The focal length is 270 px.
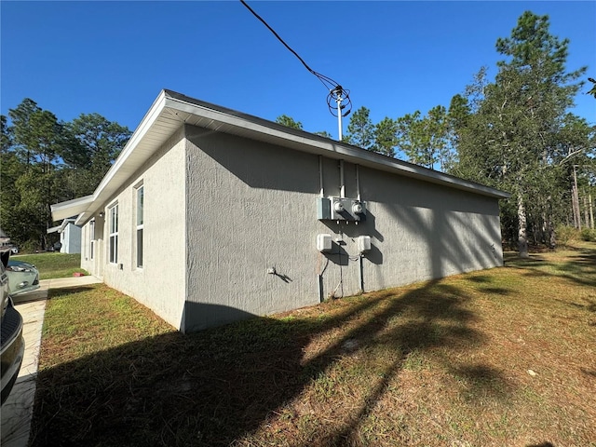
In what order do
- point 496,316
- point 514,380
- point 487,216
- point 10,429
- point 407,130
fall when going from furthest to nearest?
point 407,130, point 487,216, point 496,316, point 514,380, point 10,429

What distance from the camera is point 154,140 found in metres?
4.16

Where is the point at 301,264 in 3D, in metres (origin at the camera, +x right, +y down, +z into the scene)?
(0.05, 0.67, 4.54)

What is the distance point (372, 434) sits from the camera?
1783 millimetres

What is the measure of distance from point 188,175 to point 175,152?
0.56 m

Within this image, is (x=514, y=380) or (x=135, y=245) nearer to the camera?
(x=514, y=380)

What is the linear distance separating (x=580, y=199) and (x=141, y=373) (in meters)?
40.8

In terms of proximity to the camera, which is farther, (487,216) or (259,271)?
(487,216)

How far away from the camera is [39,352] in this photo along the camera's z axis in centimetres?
310

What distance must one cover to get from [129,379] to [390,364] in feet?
7.90

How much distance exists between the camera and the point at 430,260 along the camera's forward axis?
23.6ft

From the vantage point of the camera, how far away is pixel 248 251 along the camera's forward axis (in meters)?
3.96

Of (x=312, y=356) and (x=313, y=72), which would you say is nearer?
(x=312, y=356)

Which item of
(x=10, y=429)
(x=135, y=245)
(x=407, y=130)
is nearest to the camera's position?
(x=10, y=429)

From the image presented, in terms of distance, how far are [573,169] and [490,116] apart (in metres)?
8.61

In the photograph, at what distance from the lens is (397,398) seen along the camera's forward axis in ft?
7.12

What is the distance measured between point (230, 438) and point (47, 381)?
191 centimetres

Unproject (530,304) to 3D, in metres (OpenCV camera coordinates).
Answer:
(4.05, 1.40, 4.79)

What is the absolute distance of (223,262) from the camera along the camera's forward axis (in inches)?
147

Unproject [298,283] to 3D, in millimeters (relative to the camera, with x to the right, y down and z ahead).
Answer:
(8, 979, 4477)

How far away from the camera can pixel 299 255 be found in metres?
4.53

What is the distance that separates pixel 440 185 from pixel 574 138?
12.8 metres

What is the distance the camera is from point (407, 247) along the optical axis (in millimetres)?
6543
